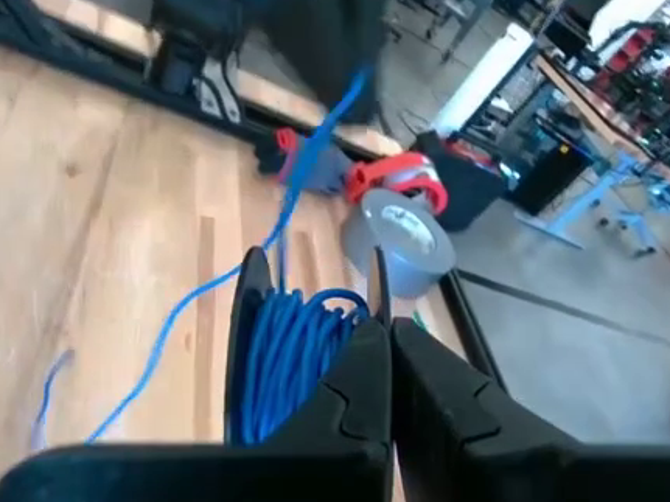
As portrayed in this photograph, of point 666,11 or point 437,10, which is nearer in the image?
point 666,11

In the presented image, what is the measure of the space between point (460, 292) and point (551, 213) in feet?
10.410

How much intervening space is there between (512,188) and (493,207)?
0.287m

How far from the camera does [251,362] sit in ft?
0.373

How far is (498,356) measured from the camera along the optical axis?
6.828 feet

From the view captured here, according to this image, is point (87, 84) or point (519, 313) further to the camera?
point (519, 313)

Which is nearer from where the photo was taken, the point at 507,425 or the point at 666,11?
the point at 507,425

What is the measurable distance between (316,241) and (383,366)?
1.628ft

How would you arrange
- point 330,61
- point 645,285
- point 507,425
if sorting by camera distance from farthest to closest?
point 645,285 → point 330,61 → point 507,425

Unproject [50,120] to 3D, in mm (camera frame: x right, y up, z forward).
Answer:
(-271, 124, 478)

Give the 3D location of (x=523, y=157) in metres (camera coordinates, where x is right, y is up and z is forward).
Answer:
(1.297, 0.642, 3.431)

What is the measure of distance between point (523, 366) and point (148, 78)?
1.981 m

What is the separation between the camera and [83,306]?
0.367 meters

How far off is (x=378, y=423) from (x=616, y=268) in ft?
13.415

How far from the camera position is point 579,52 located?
11.519 feet

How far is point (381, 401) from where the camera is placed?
0.067 meters

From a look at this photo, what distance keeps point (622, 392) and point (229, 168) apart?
8.325ft

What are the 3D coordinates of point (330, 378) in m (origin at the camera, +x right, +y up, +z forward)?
(-0.001, -0.019, 0.073)

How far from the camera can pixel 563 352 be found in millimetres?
2396

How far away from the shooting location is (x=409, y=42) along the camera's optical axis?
15.505 ft

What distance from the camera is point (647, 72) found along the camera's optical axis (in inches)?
132.00

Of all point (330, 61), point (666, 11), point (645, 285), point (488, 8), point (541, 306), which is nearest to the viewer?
point (330, 61)

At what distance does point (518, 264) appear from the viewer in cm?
281.1
